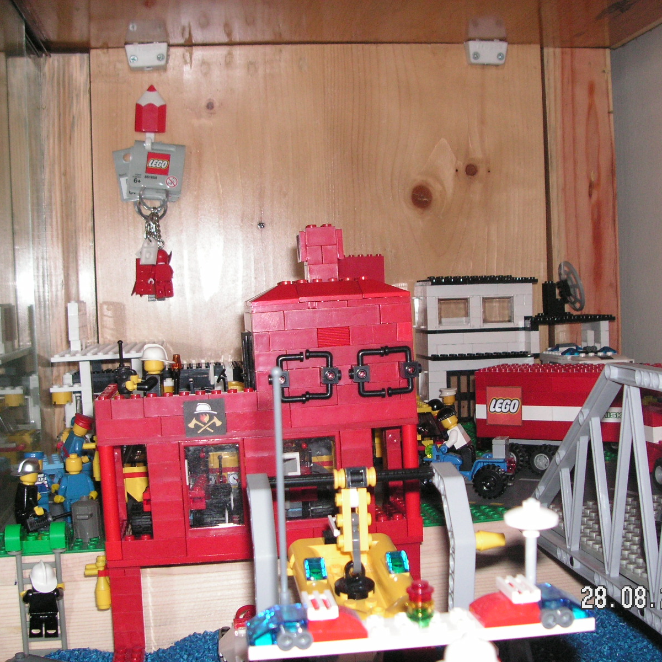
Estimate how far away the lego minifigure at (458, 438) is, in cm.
63.2
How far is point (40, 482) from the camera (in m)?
0.585
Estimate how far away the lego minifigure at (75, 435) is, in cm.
65.5
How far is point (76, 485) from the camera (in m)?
0.576
